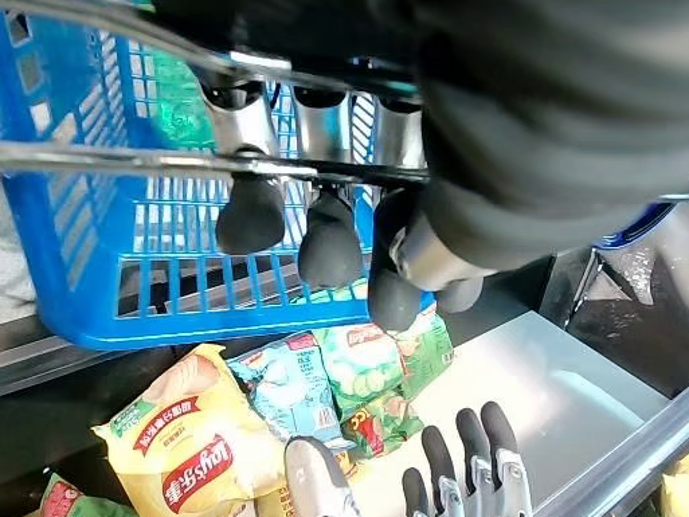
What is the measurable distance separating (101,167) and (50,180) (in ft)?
0.31

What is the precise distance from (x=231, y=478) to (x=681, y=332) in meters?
1.09

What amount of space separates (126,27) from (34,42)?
123mm

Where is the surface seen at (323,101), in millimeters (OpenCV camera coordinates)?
(-6, -42, 117)

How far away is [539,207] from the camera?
0.07 meters

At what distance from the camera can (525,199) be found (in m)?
0.07

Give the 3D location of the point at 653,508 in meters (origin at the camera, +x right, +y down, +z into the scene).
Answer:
(0.356, 0.289, 0.469)

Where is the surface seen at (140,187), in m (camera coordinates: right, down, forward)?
(-0.163, -0.056, 0.335)

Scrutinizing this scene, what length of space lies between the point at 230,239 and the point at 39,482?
64.3 centimetres

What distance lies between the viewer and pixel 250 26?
0.258 ft

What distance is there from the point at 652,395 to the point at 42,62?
110.1 centimetres

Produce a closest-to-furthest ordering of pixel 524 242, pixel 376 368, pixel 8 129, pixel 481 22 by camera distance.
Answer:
1. pixel 481 22
2. pixel 524 242
3. pixel 8 129
4. pixel 376 368

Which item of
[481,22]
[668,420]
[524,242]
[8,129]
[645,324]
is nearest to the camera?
[481,22]

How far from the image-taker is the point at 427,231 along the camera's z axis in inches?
3.51

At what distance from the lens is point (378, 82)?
0.318ft

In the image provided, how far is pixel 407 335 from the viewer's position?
0.75m

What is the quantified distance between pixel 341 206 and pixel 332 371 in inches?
21.37

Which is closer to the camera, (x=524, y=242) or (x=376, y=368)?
(x=524, y=242)

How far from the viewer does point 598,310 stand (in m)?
1.20

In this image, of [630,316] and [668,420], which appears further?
[630,316]

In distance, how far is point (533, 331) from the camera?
102.5 centimetres

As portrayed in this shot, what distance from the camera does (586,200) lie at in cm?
6.4

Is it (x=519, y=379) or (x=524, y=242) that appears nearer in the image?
(x=524, y=242)
